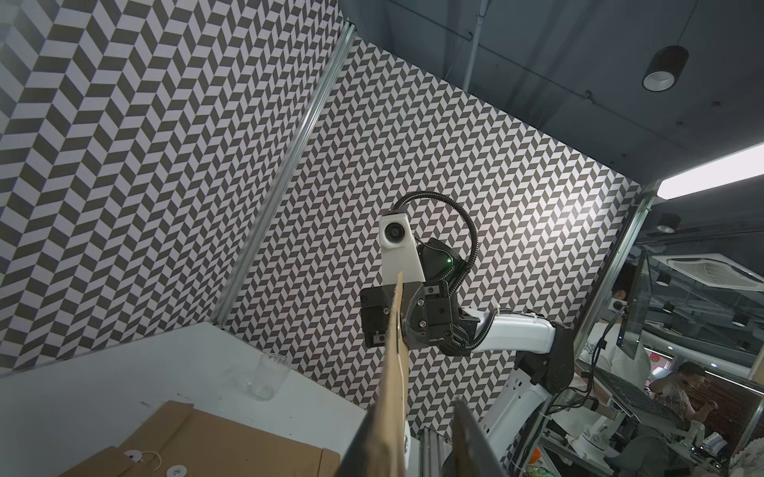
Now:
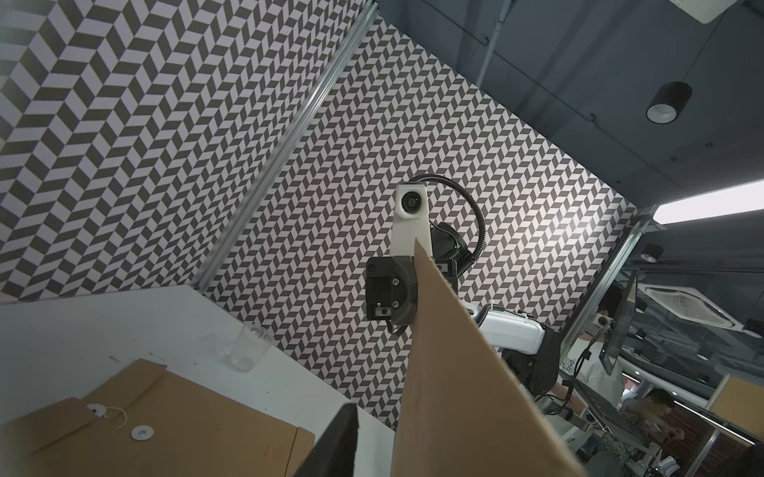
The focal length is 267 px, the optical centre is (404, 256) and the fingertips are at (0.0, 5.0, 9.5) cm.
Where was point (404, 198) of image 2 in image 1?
[387, 229]
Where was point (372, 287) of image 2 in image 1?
[368, 317]
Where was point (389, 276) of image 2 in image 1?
[381, 305]
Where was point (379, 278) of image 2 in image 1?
[372, 308]
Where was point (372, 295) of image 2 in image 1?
[369, 324]
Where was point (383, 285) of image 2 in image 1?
[377, 313]
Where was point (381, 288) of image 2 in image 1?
[375, 316]
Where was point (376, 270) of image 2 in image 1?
[369, 300]
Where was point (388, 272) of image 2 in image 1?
[380, 301]
